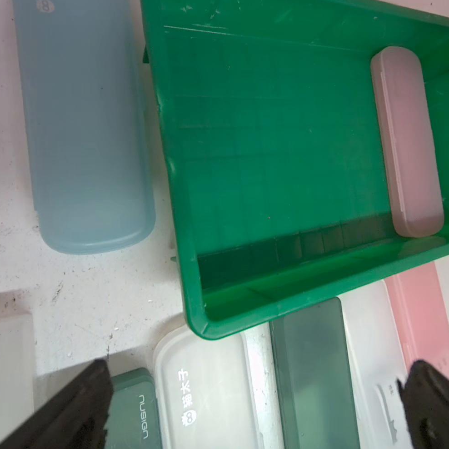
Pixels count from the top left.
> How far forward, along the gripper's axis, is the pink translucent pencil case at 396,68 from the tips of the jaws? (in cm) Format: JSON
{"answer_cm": 33.0}
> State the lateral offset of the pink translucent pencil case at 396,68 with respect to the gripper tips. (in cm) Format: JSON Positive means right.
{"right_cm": 16.7}
